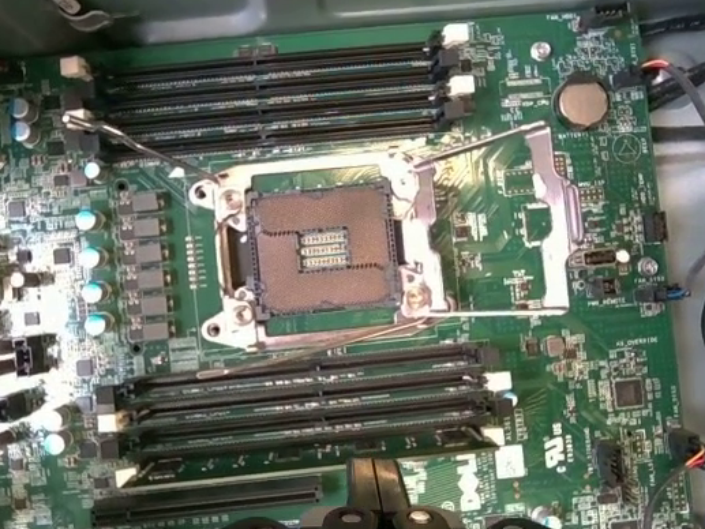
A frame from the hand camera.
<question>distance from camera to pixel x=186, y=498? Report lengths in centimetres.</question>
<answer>21.1 cm.</answer>
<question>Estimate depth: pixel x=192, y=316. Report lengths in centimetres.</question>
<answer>21.7 cm.</answer>
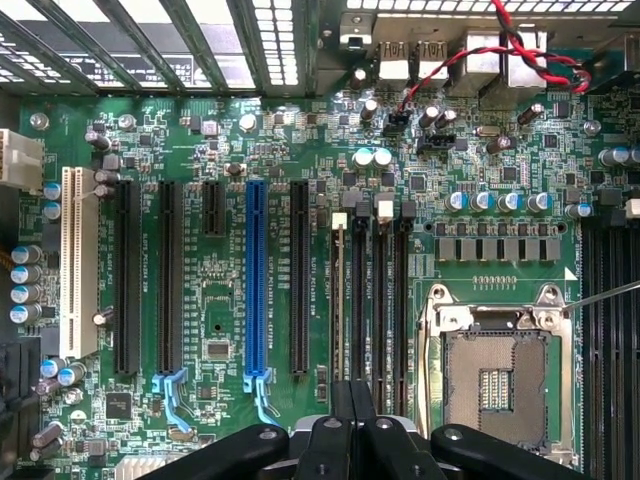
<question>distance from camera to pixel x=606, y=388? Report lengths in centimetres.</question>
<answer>19.3 cm.</answer>
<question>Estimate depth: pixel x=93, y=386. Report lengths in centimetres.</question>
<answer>18.8 cm.</answer>
